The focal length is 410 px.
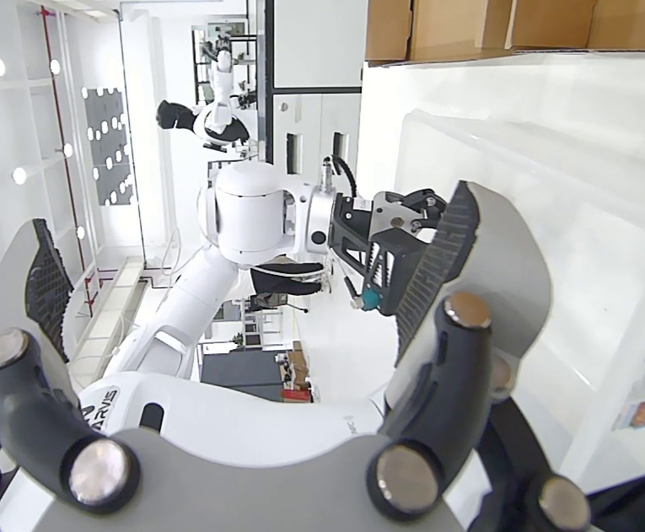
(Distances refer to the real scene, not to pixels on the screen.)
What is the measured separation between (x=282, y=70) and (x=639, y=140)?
839 millimetres

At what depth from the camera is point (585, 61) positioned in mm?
326

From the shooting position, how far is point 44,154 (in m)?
5.301

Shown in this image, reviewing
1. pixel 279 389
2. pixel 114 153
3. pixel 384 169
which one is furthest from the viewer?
pixel 114 153

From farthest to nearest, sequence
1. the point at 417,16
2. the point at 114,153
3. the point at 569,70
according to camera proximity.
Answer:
the point at 114,153, the point at 417,16, the point at 569,70

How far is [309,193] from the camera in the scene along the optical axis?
1.331 feet

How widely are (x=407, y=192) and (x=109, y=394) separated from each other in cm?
41.3

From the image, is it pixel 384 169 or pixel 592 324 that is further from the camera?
pixel 384 169

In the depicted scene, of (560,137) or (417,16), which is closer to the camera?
(560,137)

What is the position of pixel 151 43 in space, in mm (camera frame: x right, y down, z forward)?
(-2588, -3284, 5347)

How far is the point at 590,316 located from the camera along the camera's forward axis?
35.7 centimetres

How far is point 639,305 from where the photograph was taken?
0.669 ft

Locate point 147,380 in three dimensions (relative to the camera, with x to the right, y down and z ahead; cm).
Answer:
(-22.1, 14.4, 49.8)

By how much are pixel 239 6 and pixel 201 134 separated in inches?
177.03

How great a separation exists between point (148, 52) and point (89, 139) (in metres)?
1.717

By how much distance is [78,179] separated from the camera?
6048 mm

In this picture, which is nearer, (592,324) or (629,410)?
(629,410)

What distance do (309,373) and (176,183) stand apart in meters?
3.780

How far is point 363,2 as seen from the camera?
3.112 ft

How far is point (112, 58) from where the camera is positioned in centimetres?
542.3

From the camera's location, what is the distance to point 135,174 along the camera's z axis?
20.375ft

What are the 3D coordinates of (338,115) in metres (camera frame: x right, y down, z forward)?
(0.034, -0.396, 1.063)

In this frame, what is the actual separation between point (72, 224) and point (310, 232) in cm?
714.9
